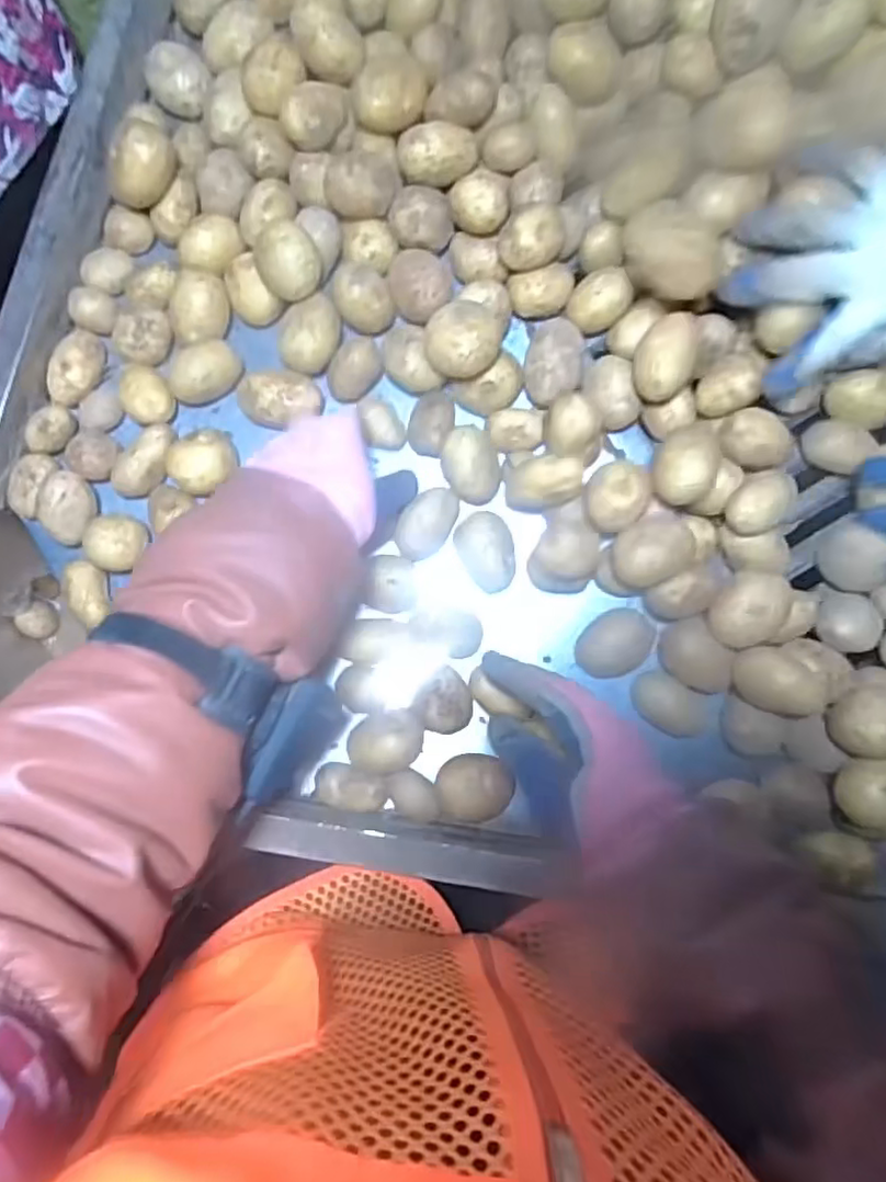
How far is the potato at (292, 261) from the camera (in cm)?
48.8
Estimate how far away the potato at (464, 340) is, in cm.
47.0
